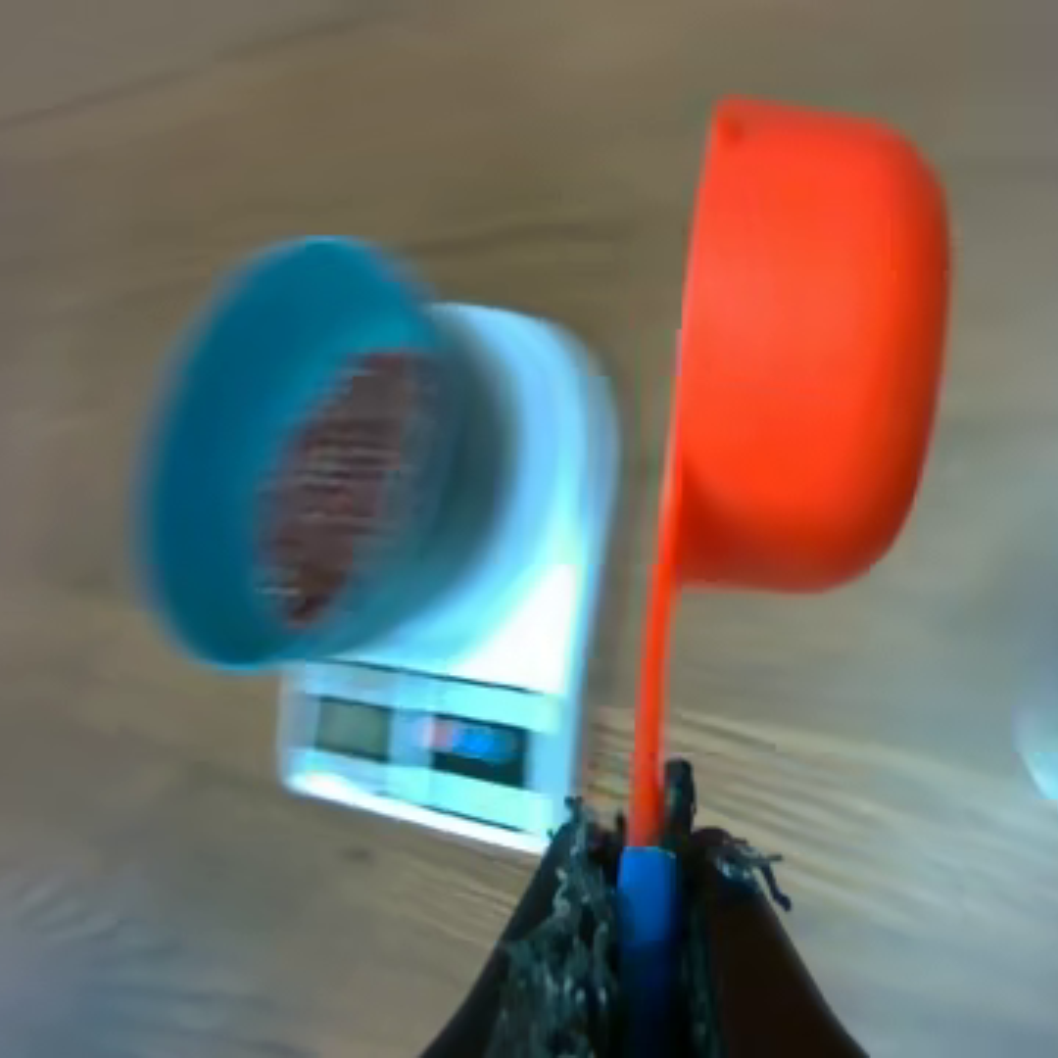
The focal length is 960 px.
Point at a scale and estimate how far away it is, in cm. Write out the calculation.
Position in the image: (430, 724)
Endpoints: (409, 818), (540, 321)
Apparent size = sqrt((540 - 409)^2 + (818 - 321)^2) = 514 px
Real size: about 21.4 cm
Depth = focal length * real size / apparent size = 960 * 21.4 / 514 = 40.0 cm
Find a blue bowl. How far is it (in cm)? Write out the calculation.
Position in the image: (318, 307)
Endpoints: (261, 664), (342, 240)
Apparent size = sqrt((342 - 261)^2 + (664 - 240)^2) = 432 px
Real size: about 16.9 cm
Depth = focal length * real size / apparent size = 960 * 16.9 / 432 = 37.6 cm
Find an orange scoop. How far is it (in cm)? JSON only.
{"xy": [815, 304], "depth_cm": 9.9}
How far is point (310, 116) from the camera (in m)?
0.574
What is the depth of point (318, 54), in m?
0.583
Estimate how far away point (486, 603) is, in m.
0.375
